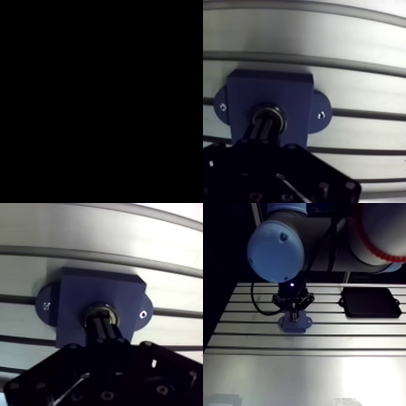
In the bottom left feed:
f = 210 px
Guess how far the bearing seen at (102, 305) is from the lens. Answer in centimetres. 18.0 centimetres
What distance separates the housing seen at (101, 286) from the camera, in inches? 6.9 inches
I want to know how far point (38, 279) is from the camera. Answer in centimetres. 18.8 centimetres
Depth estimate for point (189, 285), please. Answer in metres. 0.217 metres
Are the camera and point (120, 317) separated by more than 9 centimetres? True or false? true
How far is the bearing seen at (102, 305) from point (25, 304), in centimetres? 7.8 centimetres
